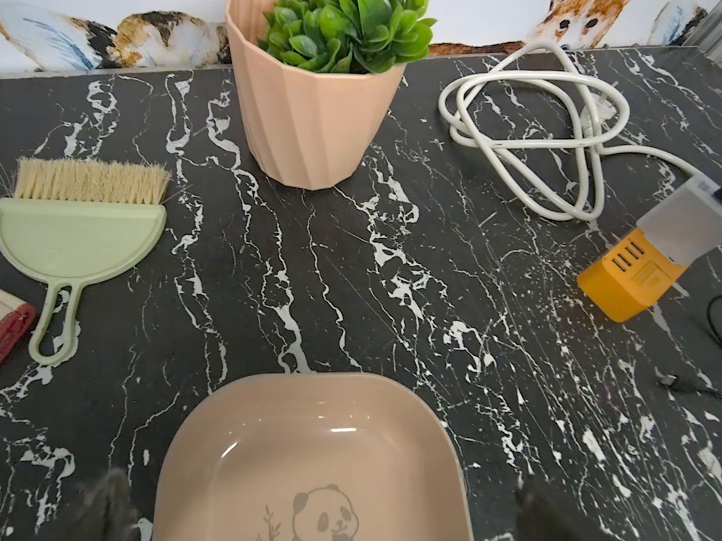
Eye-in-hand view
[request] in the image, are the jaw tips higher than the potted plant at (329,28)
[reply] no
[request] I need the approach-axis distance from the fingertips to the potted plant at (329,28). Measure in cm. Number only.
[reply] 22.6
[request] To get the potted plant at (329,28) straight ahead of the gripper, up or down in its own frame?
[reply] up
